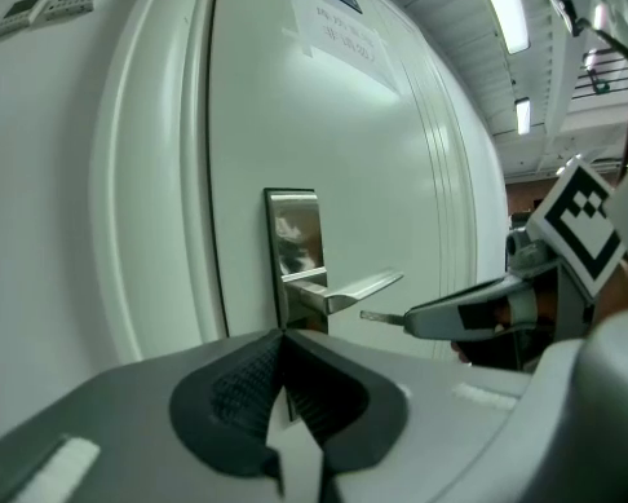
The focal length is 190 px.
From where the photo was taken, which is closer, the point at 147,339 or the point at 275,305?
the point at 147,339

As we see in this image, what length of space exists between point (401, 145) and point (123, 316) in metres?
0.525

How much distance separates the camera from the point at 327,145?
0.838 ft

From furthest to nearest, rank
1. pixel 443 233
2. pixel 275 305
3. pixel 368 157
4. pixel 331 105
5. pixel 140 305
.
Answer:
1. pixel 443 233
2. pixel 368 157
3. pixel 331 105
4. pixel 275 305
5. pixel 140 305

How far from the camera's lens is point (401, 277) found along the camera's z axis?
0.247 m

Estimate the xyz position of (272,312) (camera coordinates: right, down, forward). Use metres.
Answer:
(-0.047, 0.070, 0.215)

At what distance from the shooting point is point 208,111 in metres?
0.159

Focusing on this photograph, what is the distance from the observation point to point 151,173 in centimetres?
12.8

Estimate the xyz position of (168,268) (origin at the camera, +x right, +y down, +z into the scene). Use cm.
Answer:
(-12.8, 1.7, 14.4)

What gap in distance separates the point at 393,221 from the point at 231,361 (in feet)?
1.156

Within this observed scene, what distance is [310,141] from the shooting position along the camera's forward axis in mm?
238

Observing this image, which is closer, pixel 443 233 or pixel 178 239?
pixel 178 239

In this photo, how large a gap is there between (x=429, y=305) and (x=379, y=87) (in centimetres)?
44.8

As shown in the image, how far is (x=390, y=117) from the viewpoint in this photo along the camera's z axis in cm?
36.3

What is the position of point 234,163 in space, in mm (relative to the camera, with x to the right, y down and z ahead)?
(-82, -93, 181)

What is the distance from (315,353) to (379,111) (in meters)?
0.435

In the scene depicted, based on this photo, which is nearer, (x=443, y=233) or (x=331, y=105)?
(x=331, y=105)

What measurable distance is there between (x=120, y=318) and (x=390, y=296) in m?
0.391

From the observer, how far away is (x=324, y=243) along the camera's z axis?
10.12 inches

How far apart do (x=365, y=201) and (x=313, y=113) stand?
154 millimetres

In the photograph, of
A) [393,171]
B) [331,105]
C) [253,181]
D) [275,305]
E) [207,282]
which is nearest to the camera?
[207,282]

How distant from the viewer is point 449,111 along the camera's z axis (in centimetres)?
65.6

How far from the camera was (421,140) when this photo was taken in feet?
1.488
